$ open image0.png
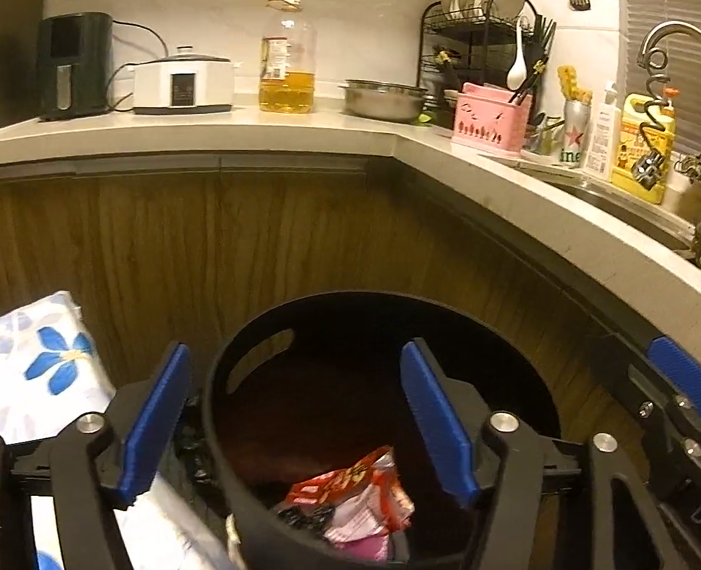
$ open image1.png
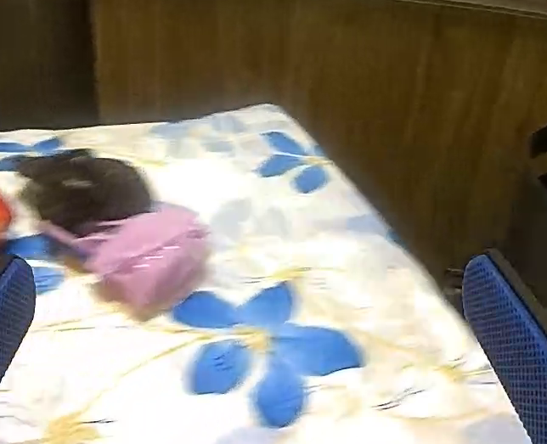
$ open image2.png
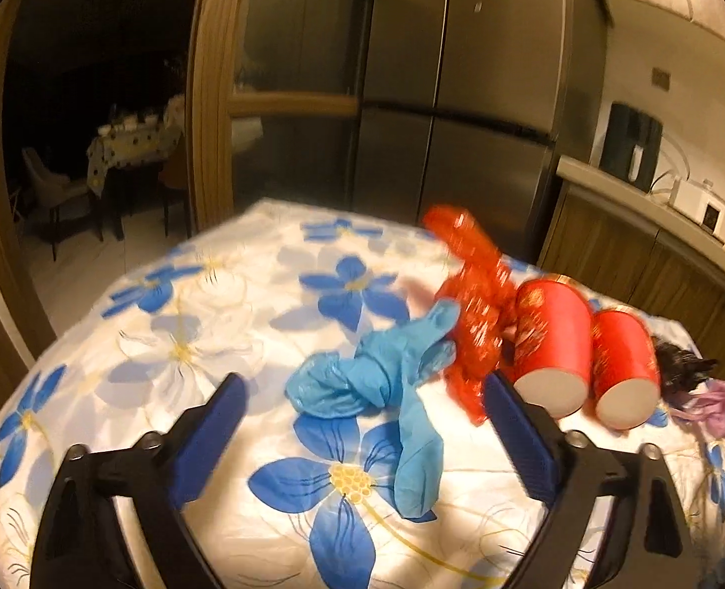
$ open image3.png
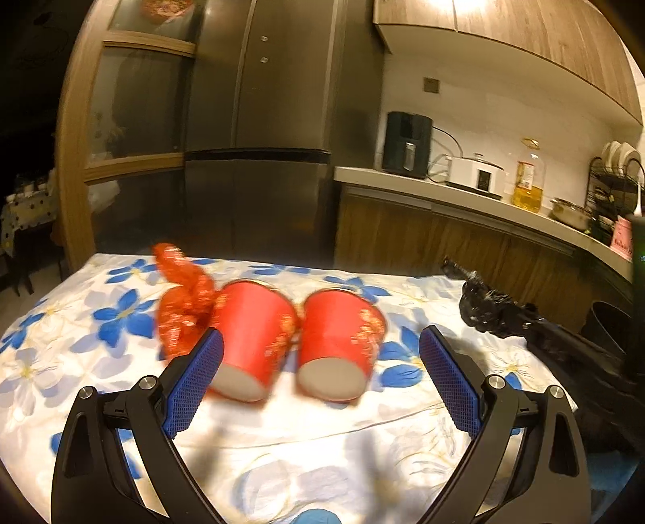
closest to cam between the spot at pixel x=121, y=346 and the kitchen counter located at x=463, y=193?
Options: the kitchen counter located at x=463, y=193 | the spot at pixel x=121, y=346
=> the spot at pixel x=121, y=346
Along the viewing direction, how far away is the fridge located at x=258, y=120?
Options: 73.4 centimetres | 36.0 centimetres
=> 73.4 centimetres
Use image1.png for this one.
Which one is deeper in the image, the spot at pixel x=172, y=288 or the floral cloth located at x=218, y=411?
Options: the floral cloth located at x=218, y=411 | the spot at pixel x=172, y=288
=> the spot at pixel x=172, y=288
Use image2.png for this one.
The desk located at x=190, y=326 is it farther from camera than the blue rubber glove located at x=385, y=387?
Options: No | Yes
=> Yes
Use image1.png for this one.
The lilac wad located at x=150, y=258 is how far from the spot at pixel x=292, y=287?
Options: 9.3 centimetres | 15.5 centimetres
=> 9.3 centimetres
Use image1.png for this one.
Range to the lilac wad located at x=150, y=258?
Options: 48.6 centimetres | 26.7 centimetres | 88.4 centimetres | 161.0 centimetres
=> 26.7 centimetres
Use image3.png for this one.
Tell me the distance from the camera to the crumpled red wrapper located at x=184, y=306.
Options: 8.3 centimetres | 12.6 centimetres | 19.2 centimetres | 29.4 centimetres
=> 19.2 centimetres
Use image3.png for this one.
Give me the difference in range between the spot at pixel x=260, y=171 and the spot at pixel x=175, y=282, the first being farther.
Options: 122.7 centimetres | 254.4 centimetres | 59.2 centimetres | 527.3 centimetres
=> 59.2 centimetres
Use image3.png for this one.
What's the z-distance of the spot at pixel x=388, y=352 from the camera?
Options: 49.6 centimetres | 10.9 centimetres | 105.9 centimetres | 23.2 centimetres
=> 23.2 centimetres
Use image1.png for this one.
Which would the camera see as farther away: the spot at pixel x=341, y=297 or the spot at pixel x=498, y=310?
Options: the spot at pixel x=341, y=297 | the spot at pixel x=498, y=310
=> the spot at pixel x=341, y=297
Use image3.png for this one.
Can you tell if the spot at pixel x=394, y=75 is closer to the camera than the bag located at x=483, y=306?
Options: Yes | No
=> No
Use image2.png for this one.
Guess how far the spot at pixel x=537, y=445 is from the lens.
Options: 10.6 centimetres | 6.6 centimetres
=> 6.6 centimetres
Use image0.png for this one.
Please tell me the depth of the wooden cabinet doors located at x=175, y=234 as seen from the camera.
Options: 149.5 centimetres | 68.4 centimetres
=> 68.4 centimetres
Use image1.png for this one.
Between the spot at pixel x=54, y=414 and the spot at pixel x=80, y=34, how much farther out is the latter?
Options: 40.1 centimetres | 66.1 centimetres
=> 66.1 centimetres
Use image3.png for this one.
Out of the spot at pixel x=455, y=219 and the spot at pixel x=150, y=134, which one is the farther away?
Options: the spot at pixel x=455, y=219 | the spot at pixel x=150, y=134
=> the spot at pixel x=150, y=134
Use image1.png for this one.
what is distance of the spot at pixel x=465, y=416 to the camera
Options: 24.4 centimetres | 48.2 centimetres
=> 24.4 centimetres
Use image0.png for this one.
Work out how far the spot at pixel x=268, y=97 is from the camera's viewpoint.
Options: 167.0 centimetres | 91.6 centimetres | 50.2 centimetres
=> 91.6 centimetres
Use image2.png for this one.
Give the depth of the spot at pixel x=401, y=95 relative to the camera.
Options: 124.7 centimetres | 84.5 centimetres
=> 84.5 centimetres
